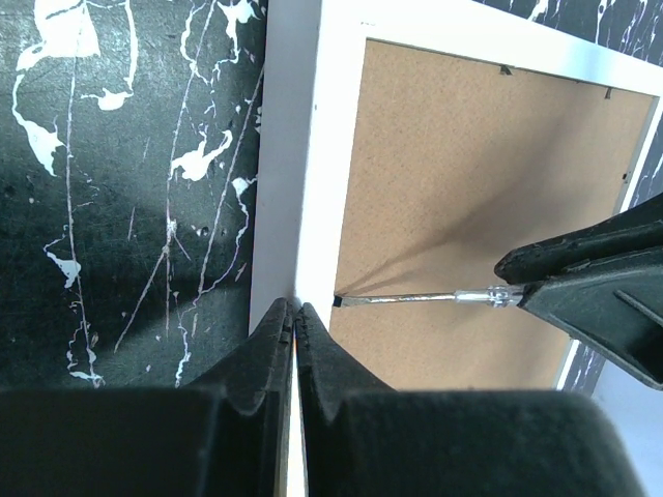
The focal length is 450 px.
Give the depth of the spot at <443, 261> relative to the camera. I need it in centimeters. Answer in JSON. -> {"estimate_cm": 22.2}
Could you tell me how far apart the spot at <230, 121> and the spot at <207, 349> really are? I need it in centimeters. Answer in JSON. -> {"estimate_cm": 8.0}
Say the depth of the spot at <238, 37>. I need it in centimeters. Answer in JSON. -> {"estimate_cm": 13.0}
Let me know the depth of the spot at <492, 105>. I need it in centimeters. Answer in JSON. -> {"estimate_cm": 20.0}
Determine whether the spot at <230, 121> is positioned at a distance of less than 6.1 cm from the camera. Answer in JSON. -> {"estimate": false}
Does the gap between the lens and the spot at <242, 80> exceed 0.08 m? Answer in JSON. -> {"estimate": true}
